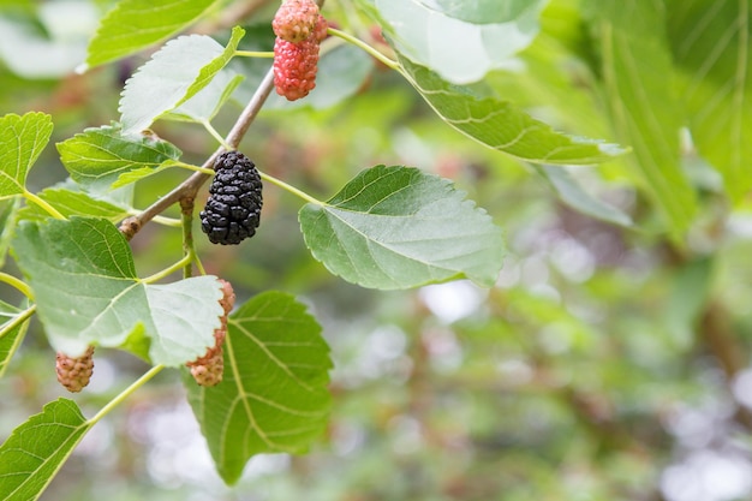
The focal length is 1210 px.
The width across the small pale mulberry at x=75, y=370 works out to 0.9 centimetres.
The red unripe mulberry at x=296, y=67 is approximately 1.0 centimetres in width.
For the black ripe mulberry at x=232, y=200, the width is 1.2 centimetres.
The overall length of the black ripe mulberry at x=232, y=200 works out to 2.2 centimetres.
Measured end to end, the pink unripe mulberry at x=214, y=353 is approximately 2.5 centimetres.
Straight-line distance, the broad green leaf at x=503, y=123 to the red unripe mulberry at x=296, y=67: 5.2 centimetres.
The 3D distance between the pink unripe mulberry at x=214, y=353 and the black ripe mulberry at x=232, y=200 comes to 3.7 centimetres.
